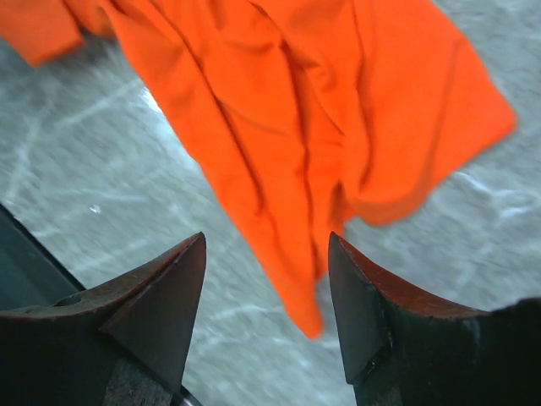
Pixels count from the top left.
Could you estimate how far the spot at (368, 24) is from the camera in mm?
238
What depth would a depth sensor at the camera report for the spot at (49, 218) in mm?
320
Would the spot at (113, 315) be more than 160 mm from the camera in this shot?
No
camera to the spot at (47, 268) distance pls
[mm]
329
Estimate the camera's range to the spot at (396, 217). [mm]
247
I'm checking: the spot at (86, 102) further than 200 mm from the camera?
Yes
